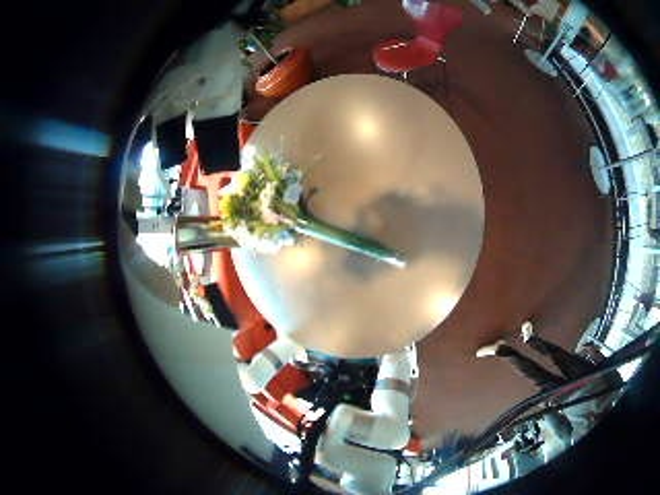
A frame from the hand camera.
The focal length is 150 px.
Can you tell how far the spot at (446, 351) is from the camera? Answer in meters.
1.078 meters
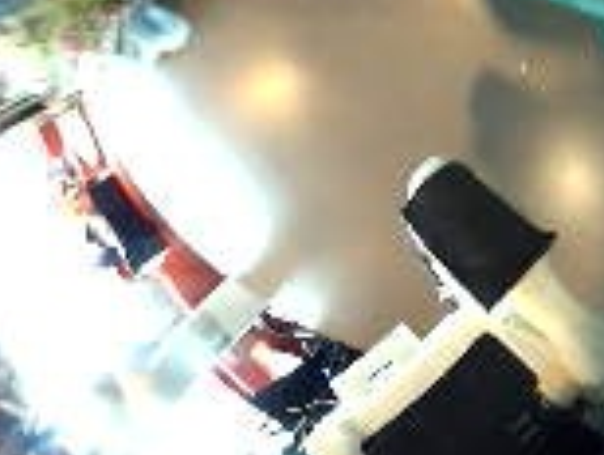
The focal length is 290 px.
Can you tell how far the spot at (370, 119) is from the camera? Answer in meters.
0.154 meters
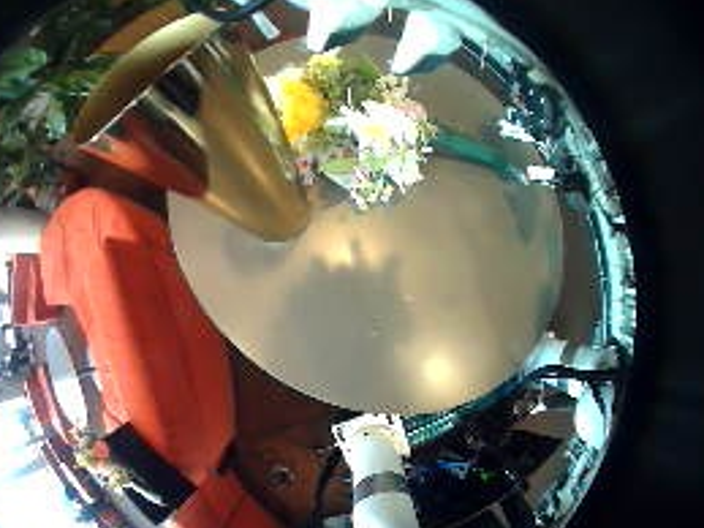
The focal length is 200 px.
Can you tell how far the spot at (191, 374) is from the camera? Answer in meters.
0.533 meters
